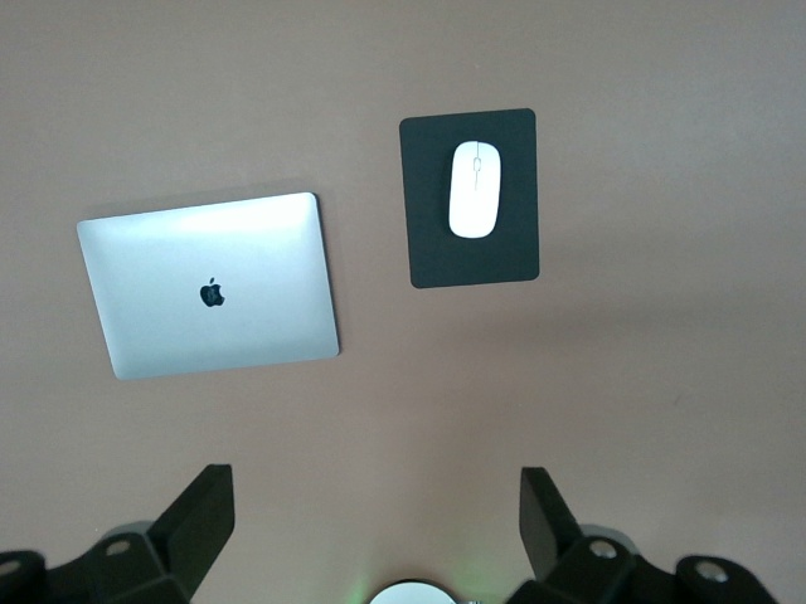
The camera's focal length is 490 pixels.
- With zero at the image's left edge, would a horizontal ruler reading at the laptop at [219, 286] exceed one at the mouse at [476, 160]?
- No
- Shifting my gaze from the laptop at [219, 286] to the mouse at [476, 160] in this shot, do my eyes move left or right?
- Right
